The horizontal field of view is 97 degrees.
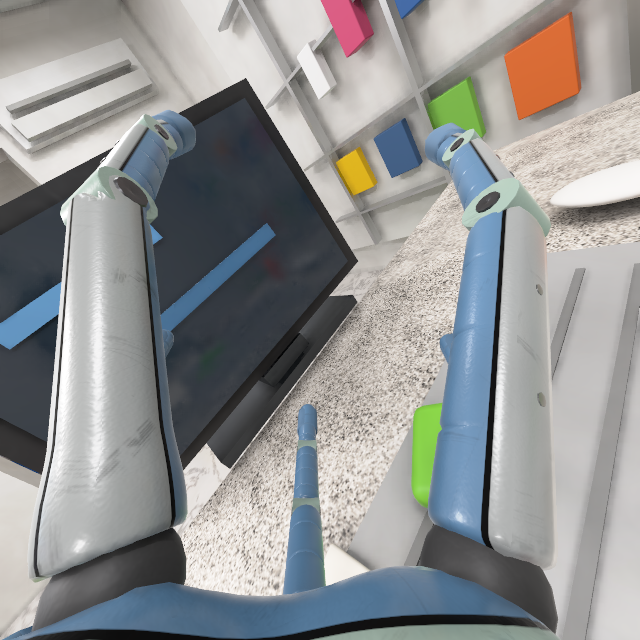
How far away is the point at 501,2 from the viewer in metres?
1.18

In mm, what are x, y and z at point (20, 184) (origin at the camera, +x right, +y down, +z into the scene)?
(-2658, -1203, 2497)

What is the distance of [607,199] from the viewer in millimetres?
450

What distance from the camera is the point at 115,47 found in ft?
7.72

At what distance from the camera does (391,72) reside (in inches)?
62.47

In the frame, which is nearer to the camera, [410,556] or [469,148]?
[469,148]

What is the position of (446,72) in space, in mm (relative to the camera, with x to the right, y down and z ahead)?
(613, -1199, 1363)

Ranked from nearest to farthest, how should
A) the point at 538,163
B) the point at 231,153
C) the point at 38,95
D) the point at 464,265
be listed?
the point at 464,265
the point at 231,153
the point at 538,163
the point at 38,95

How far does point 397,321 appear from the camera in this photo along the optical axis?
0.59 m

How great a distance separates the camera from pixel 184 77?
8.669 feet

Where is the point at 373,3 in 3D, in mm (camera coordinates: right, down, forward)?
(270, -1599, 1422)

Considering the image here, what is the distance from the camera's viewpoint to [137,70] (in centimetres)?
240.6

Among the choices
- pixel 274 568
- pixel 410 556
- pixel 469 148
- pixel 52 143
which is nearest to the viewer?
pixel 469 148

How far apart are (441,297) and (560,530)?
410mm

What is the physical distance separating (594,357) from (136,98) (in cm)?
348.0

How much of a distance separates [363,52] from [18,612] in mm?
4610

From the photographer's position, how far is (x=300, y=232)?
0.64 meters

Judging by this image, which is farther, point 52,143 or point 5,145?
point 52,143

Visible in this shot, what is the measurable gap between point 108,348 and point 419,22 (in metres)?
2.04

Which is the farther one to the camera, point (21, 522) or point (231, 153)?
point (21, 522)

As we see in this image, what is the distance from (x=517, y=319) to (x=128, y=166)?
92 mm

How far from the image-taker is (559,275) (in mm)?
405

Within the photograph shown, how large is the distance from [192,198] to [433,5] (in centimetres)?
166.0
